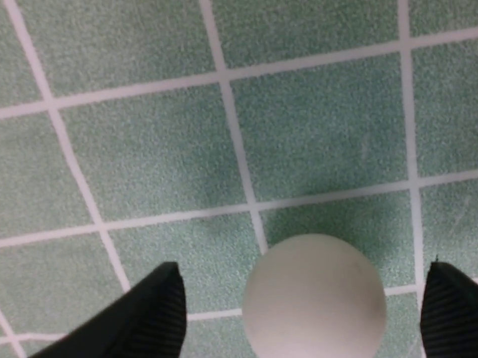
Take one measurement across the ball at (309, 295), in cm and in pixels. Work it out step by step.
Actual size ≈ 3.8 cm
Endpoints: (243, 295), (384, 295)
Size in pixels = 384 - 243 = 141 px
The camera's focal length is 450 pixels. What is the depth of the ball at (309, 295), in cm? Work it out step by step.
Distance = focal length · actual size / size in pixels = 450 · 3.8 / 141 = 12.1 cm
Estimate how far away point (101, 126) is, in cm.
12.4
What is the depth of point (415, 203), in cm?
13.3
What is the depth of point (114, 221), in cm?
13.7
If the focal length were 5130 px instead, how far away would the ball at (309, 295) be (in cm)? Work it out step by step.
Distance = focal length · actual size / size in pixels = 5130 · 3.8 / 141 = 138.3 cm
